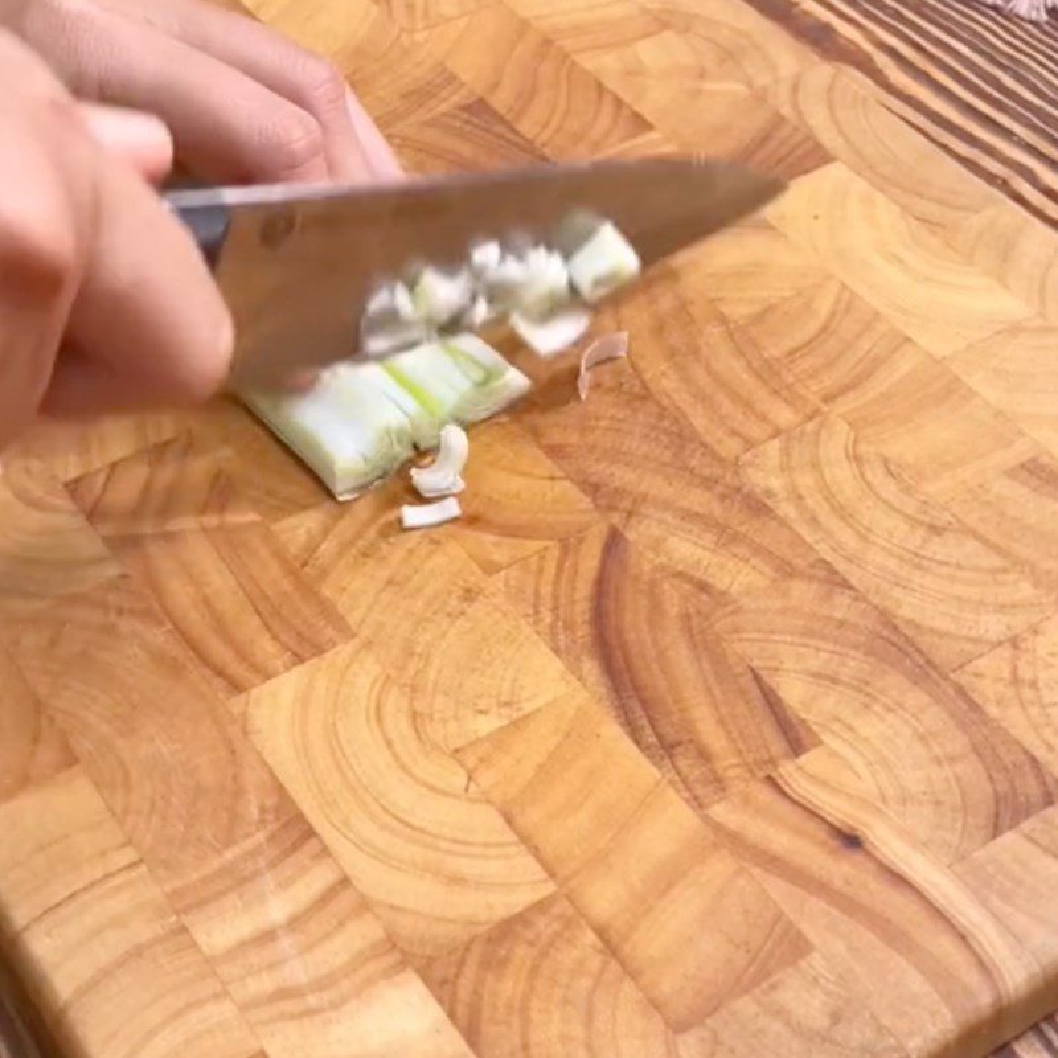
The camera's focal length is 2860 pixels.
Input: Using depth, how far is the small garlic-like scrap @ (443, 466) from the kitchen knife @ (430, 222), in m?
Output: I'd say 0.079 metres.
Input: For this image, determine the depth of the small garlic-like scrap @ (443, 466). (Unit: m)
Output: Maybe 0.781 metres.
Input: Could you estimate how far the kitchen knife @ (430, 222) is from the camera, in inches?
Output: Maybe 28.8 inches.
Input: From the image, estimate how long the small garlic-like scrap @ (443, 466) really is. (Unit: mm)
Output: Best guess, 21 millimetres.
